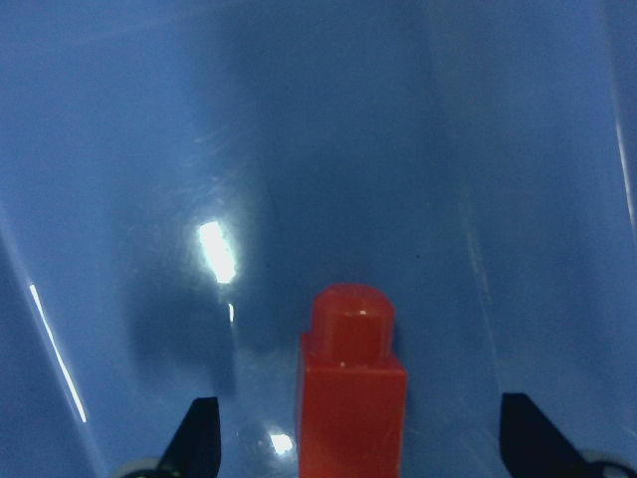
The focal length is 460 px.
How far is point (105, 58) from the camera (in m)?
0.15
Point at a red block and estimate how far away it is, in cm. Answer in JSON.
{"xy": [352, 383], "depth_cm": 14.0}
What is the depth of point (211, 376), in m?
0.17
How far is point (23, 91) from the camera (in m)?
0.14
